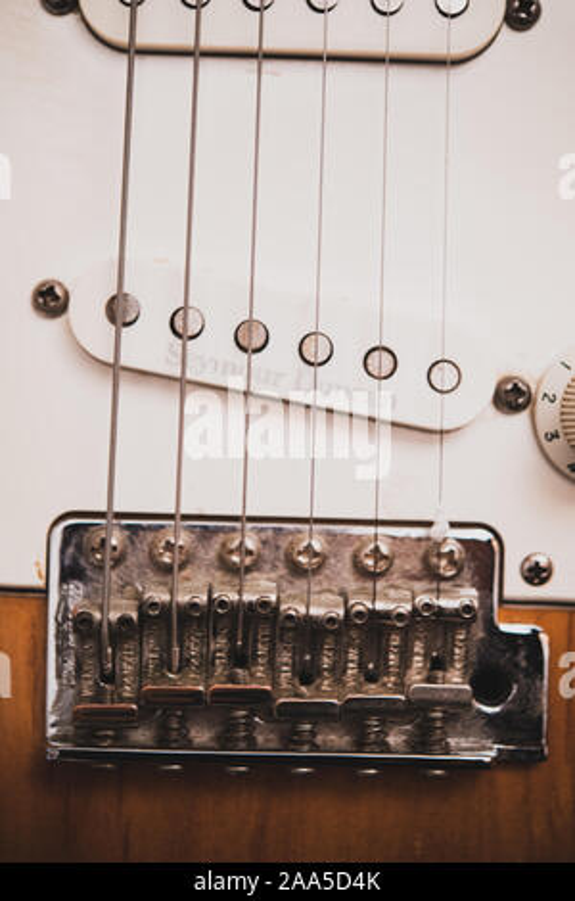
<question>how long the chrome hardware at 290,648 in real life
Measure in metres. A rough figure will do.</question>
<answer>0.08 meters</answer>
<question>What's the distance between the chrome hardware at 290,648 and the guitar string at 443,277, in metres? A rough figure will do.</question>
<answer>0.07 meters</answer>
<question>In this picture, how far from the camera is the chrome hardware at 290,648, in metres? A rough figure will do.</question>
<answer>0.20 meters</answer>
